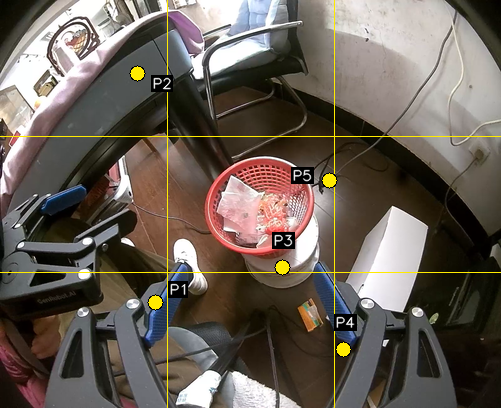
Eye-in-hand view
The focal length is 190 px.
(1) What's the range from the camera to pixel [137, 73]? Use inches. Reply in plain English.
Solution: I'd say 7 in.
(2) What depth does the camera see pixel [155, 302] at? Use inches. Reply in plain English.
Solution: That's 3 in.
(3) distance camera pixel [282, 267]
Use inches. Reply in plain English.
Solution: The depth is 19 in.
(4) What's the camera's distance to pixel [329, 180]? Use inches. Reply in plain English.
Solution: I'd say 32 in.
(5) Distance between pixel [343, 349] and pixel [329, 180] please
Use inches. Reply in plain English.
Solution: Around 28 in, point to point.
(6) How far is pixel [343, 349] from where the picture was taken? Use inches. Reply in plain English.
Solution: Roughly 21 in from the viewpoint.
